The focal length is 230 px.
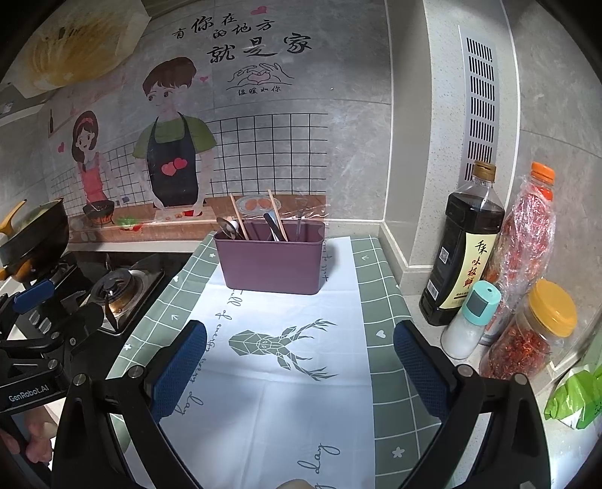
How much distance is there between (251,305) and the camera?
0.397 m

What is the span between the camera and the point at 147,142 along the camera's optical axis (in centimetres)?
47.2

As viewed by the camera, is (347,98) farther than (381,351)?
Yes

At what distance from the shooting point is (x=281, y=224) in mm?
430

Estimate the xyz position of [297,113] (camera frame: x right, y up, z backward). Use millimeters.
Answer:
(-5, 308, -435)

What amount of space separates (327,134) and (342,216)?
20.5cm

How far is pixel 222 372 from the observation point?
0.279 m

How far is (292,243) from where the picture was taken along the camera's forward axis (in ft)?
1.205

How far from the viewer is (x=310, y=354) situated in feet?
1.016

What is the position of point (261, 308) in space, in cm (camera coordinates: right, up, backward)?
(-6.7, -9.2, -39.1)

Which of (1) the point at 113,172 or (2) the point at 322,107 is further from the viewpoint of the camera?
(1) the point at 113,172

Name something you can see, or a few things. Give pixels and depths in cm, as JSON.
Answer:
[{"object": "tablecloth", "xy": [270, 406], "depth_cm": 23.9}, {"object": "purple holder", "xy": [270, 263], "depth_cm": 39.1}]

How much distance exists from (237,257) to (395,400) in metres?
0.331

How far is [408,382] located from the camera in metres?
0.246

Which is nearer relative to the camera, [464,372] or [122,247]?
[464,372]

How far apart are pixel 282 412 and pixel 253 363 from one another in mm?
86

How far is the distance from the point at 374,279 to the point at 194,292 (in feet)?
1.154

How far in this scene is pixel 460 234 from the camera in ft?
0.828
